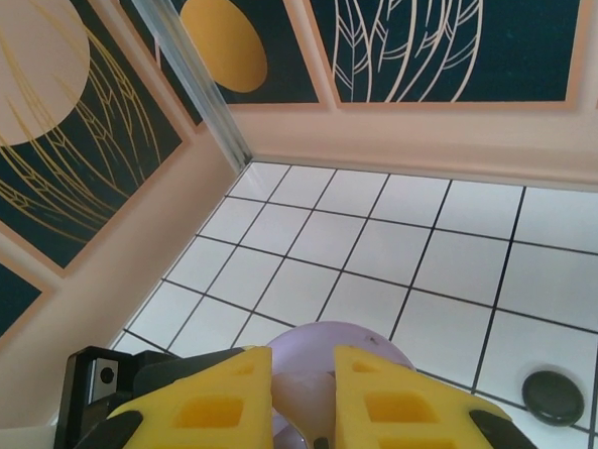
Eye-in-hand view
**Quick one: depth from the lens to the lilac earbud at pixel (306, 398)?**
About 9.2 centimetres from the camera.

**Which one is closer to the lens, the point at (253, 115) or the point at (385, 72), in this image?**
The point at (385, 72) sits closer.

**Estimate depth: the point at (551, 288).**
Around 45.3 centimetres.

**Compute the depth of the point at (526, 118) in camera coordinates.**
Depth: 51.9 centimetres.

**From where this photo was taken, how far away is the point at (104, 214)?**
Roughly 65.3 centimetres from the viewpoint.

